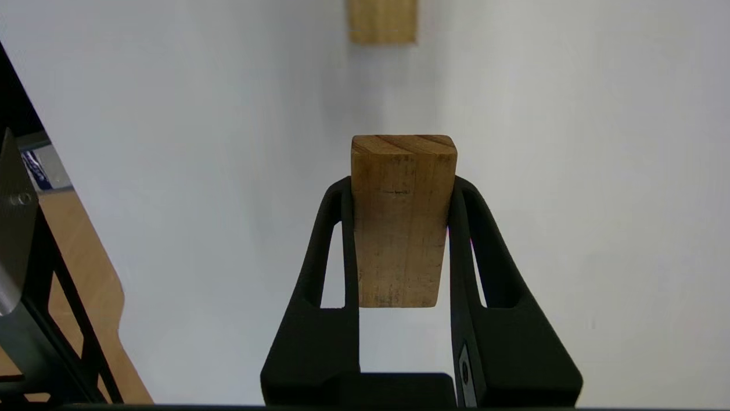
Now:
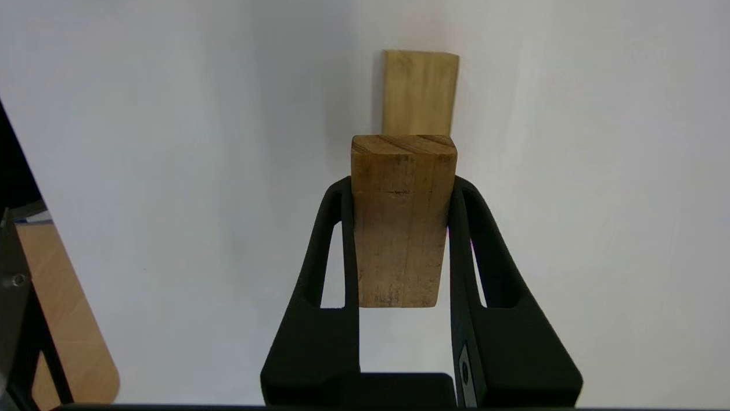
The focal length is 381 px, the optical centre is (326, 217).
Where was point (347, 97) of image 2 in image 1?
out of view
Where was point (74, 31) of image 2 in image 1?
out of view
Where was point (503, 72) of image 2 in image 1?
out of view
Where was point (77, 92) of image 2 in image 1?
out of view
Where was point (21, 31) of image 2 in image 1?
out of view
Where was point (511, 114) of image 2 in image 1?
out of view
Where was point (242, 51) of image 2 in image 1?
out of view
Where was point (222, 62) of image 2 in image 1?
out of view
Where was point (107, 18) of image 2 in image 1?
out of view
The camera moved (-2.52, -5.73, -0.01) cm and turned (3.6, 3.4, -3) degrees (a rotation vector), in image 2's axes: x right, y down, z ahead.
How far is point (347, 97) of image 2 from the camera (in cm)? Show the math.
Match in image 1: out of view, so can't triangulate
Estimated depth ≈ 20.9 cm
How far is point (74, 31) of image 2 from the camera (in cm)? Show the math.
Match in image 1: out of view, so can't triangulate
Estimated depth ≈ 18.3 cm
